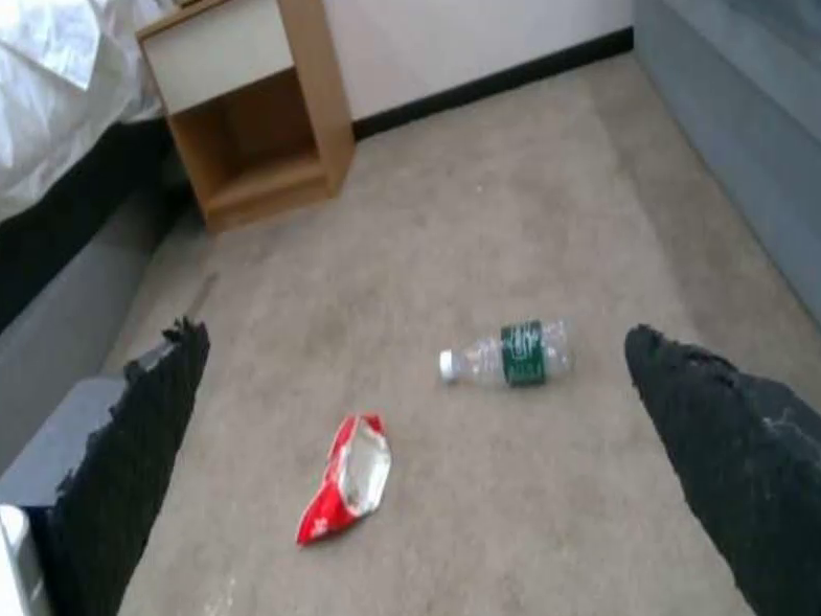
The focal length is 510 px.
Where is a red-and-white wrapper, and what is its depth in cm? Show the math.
Pixel: (359, 462)
Edges: (325, 474), (381, 497)
Size in the image = sqrt((381 - 325)^2 + (497 - 474)^2) = 61 px
True size: about 7.6 cm
Depth = focal length * true size / size in the image = 510 * 7.6 / 61 = 63.5 cm
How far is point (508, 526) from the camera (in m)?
0.574
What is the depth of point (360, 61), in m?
1.506
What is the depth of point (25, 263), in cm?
98.4
